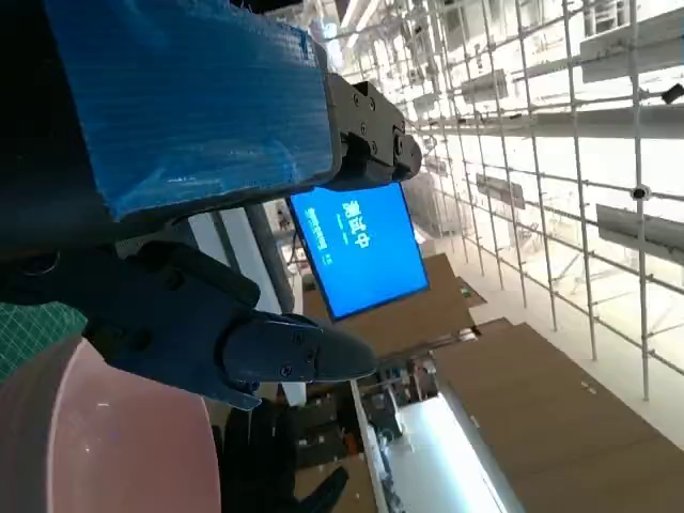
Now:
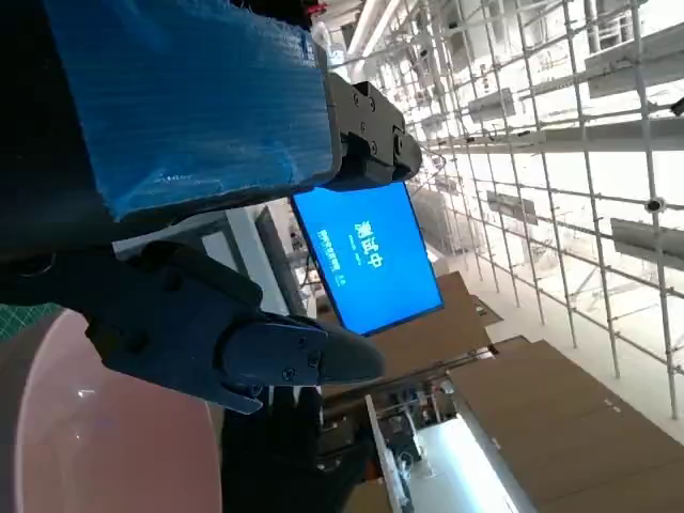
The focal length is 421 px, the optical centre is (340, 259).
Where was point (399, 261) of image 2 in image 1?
[386, 243]
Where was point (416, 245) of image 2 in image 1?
[404, 228]
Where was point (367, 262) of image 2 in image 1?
[354, 242]
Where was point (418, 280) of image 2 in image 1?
[404, 261]
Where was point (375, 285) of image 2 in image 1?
[362, 265]
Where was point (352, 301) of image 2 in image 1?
[338, 281]
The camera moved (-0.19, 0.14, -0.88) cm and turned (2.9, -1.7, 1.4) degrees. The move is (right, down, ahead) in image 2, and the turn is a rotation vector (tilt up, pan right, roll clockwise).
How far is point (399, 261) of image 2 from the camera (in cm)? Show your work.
In image 1: (386, 243)
Lens distortion: small
Corrected for the turn = (386, 243) rotated by (-2.9, 1.7, -1.4) degrees = (399, 263)
Parallax in y = 263 - 261 = 2 px, too small to triangulate
Depth ~ 134.0 cm
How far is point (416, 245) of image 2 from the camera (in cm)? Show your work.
In image 1: (404, 228)
Lens distortion: small
Corrected for the turn = (404, 228) rotated by (-2.9, 1.7, -1.4) degrees = (416, 248)
Parallax in y = 248 - 245 = 3 px, too small to triangulate
Depth ~ 134.2 cm
